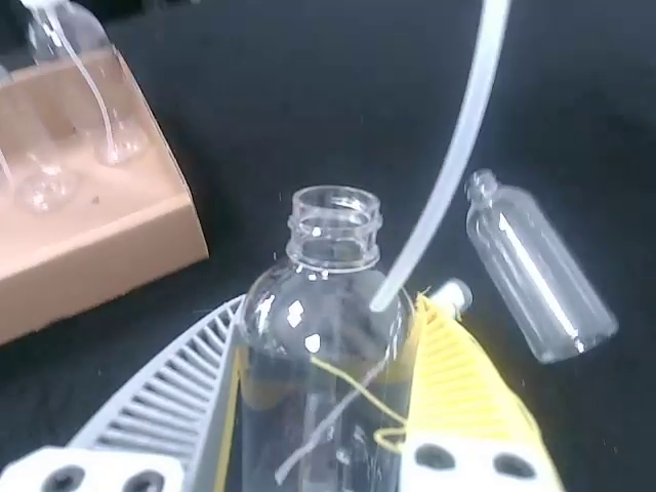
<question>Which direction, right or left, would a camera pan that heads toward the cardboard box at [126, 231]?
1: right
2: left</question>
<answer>2</answer>
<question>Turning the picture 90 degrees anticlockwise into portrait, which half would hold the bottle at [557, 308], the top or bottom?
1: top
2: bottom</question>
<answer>1</answer>
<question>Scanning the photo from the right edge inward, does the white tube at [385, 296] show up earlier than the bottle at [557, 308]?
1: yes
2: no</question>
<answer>2</answer>
